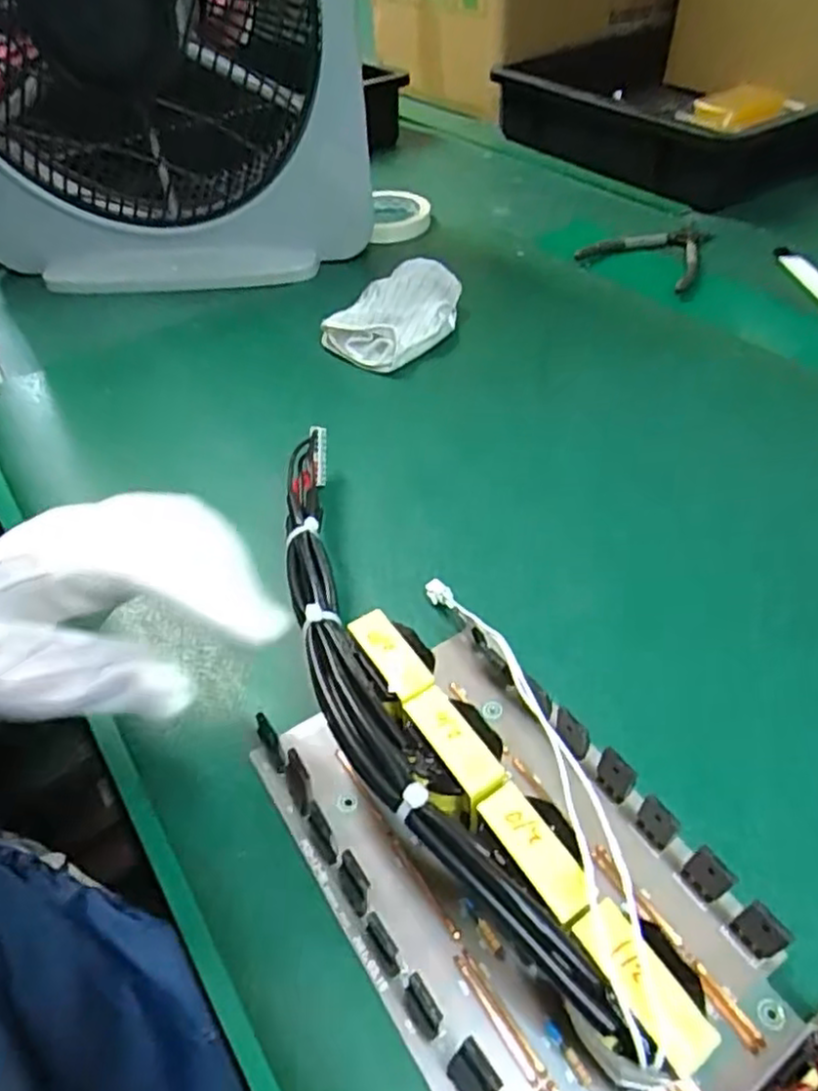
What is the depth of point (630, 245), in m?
0.647
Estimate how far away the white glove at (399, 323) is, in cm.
55.7
